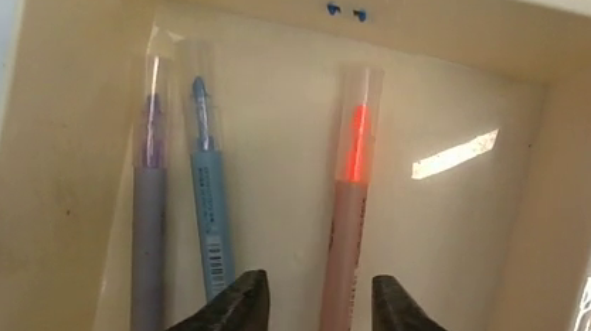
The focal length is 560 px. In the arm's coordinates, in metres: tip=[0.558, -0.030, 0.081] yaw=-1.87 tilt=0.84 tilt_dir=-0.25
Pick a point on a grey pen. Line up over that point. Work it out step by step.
Grey pen: at (148, 211)
Spot straight below the gripper: (331, 266)
Error right in the picture ≈ -0.063 m
Error up in the picture ≈ 0.019 m
Picture right, in the arm's axes = (cos(yaw), sin(yaw)) = (cos(-1.87), sin(-1.87)) = (-0.295, -0.956)
Picture up, in the arm's axes = (-sin(yaw), cos(yaw)) = (0.956, -0.295)
Move = error right × picture right + error up × picture up = -0.063 × (-0.295, -0.956) + 0.019 × (0.956, -0.295) = (0.037, 0.055) m
New position = tip + move = (0.558, -0.030) + (0.037, 0.055) = (0.595, 0.025) m
Distance to move = √(0.037² + 0.055²) = 0.066 m
Lined up before the move (within 0.02 m)? 0.066 ≥ 0.02, so no
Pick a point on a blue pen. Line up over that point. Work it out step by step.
Blue pen: at (209, 177)
Spot straight below the gripper: (331, 266)
Error right in the picture ≈ -0.042 m
Error up in the picture ≈ 0.031 m
Picture right, in the arm's axes = (cos(yaw), sin(yaw)) = (cos(-1.87), sin(-1.87)) = (-0.295, -0.956)
Picture up, in the arm's axes = (-sin(yaw), cos(yaw)) = (0.956, -0.295)
Move = error right × picture right + error up × picture up = -0.042 × (-0.295, -0.956) + 0.031 × (0.956, -0.295) = (0.042, 0.031) m
New position = tip + move = (0.558, -0.030) + (0.042, 0.031) = (0.600, 0.001) m
Distance to move = √(0.042² + 0.031²) = 0.052 m
Lined up before the move (within 0.02 m)? 0.052 ≥ 0.02, so no
